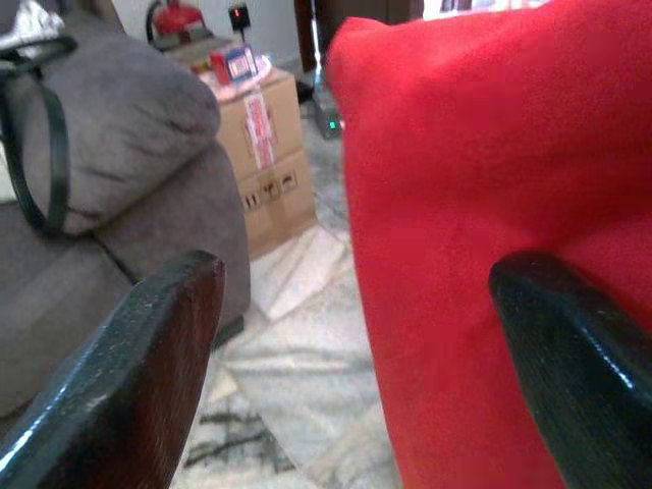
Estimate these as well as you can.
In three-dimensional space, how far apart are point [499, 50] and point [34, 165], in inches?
Close to 24 in.
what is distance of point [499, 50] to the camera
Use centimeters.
Close to 8 cm.
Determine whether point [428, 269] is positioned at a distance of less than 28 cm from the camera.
yes
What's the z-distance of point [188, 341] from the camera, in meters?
0.08 m.
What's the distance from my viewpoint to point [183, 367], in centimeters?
Around 7 cm.
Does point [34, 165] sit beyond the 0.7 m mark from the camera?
no
